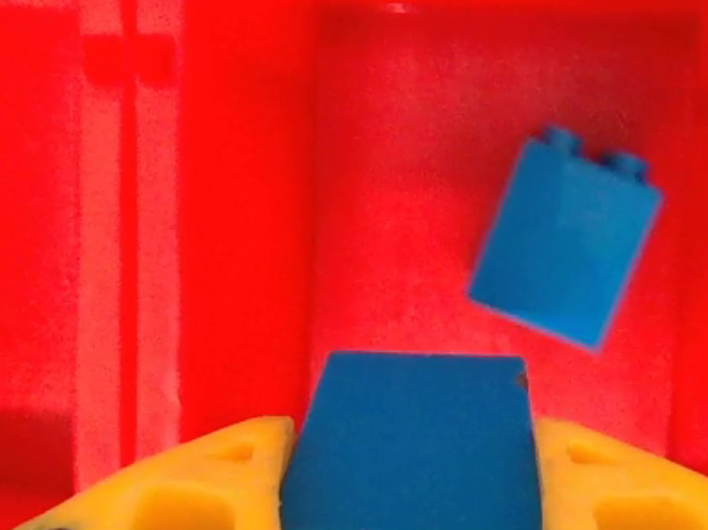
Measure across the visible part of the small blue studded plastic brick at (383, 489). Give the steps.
Actual size: about 2.7 cm
Endpoints: (281, 489), (539, 489)
Apparent size = 539 - 281 = 258 px
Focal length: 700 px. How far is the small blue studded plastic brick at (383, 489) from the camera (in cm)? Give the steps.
Depth = focal length * actual size / apparent size = 700 * 2.7 / 258 = 7.3 cm
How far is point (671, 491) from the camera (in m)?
0.070
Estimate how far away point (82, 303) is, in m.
0.117
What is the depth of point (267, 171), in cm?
14.8
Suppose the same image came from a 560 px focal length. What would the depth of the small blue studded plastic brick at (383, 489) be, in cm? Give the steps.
Depth = focal length * actual size / apparent size = 560 * 2.7 / 258 = 5.9 cm
